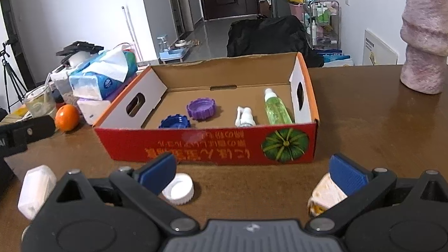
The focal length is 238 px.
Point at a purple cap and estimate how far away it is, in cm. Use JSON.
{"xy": [203, 109], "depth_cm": 41.4}
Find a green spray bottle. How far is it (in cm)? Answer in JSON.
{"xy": [276, 109], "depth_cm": 37.5}
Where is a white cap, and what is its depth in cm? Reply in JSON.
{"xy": [178, 188], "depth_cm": 26.9}
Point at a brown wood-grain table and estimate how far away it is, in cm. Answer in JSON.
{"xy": [380, 140], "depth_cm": 32.2}
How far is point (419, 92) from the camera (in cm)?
41.5
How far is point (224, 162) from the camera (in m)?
0.31
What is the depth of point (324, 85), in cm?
47.6
